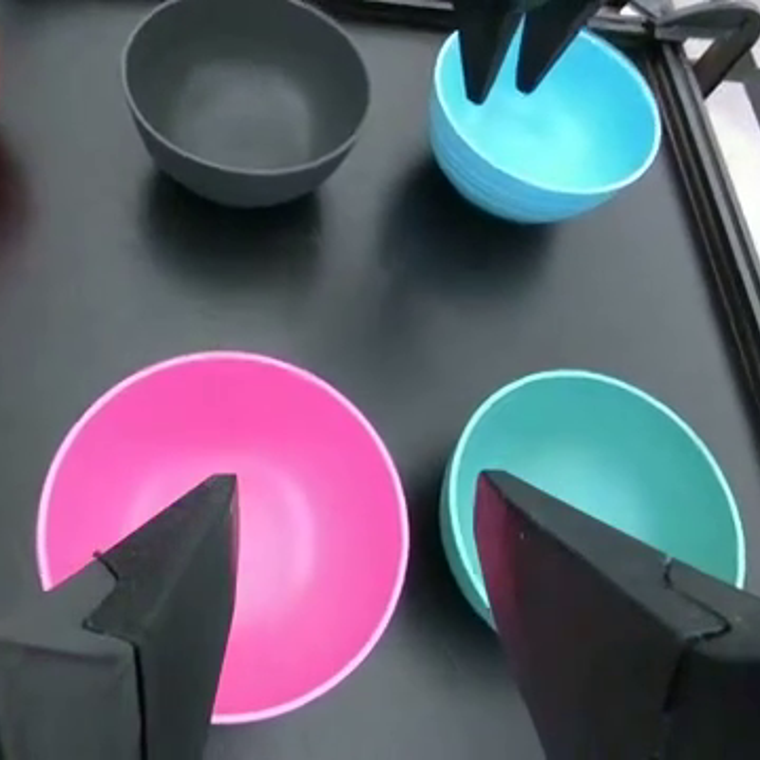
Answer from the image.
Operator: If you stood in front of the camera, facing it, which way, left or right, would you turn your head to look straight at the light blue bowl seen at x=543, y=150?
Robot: Left.
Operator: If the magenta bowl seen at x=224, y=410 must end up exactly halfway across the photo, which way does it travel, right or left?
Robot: Right.
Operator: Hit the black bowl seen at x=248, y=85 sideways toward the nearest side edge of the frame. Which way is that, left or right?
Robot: Left.
